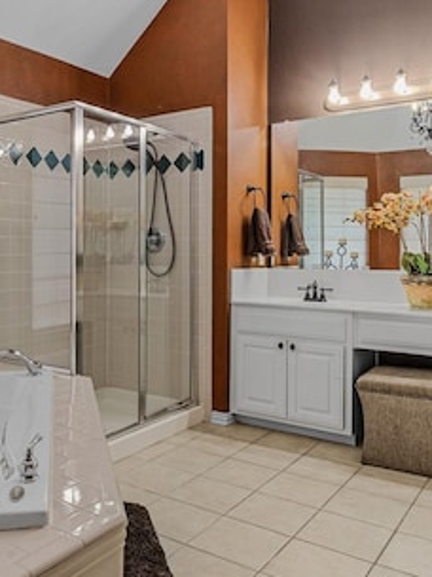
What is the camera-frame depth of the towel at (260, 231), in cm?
371.1
